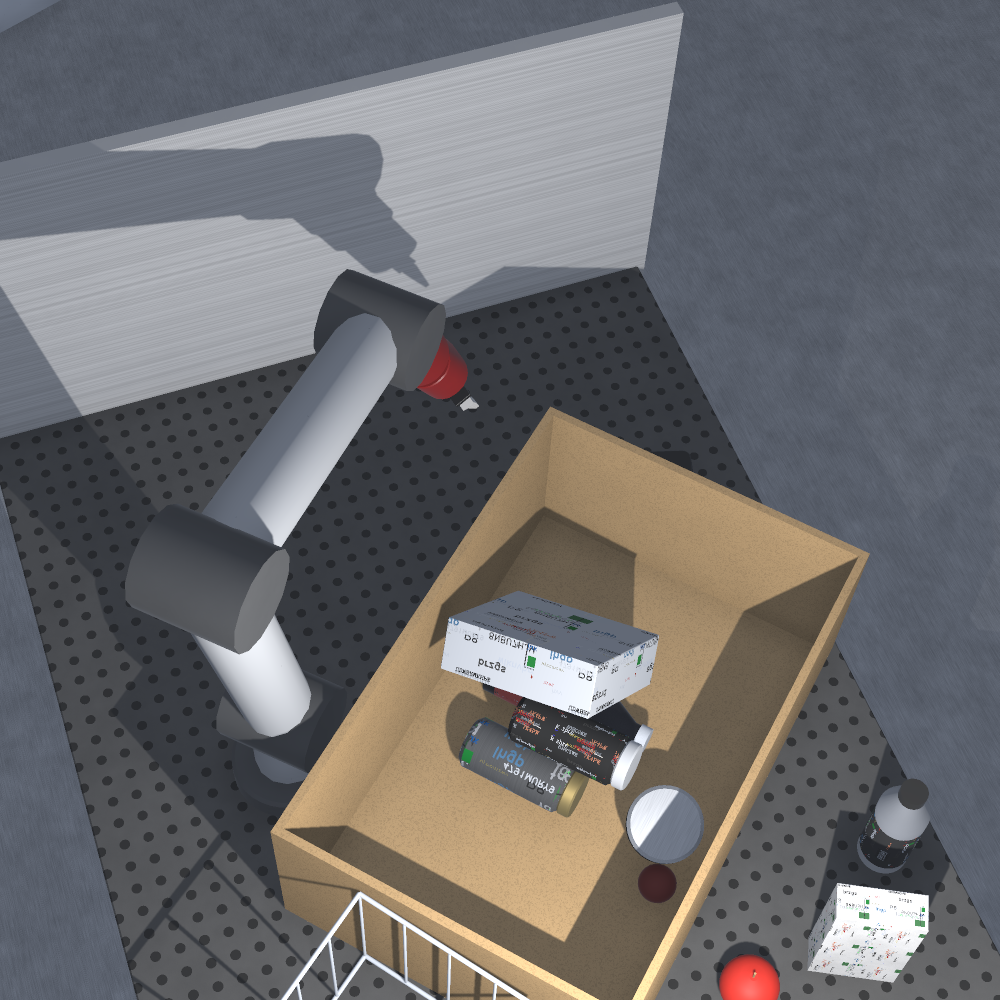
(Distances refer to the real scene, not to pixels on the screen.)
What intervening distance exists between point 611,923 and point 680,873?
9.9cm

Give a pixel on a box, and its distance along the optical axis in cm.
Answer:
(868, 932), 184.8 cm

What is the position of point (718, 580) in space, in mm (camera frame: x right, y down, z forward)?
(264, 97, 2180)

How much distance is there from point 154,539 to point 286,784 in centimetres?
56.7

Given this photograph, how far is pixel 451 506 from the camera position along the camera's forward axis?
227.4 cm

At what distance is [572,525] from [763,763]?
0.495 metres

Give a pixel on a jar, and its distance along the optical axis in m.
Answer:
(576, 742), 1.979 m

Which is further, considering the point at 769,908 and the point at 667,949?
the point at 769,908

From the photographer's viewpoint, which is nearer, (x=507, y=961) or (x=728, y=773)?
(x=507, y=961)

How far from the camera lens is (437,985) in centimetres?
191.9

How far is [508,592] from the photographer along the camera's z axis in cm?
220.7

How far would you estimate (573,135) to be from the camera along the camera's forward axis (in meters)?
2.224

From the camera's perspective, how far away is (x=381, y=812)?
2.047 metres

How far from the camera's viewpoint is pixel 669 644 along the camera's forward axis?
2175 mm

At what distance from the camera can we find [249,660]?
168.1 centimetres

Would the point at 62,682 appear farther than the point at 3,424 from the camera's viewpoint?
No

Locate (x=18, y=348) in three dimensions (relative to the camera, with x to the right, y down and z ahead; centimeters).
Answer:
(-58.1, -18.3, 218.0)

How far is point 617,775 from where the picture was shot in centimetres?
196.8

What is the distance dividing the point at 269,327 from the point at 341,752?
667 mm
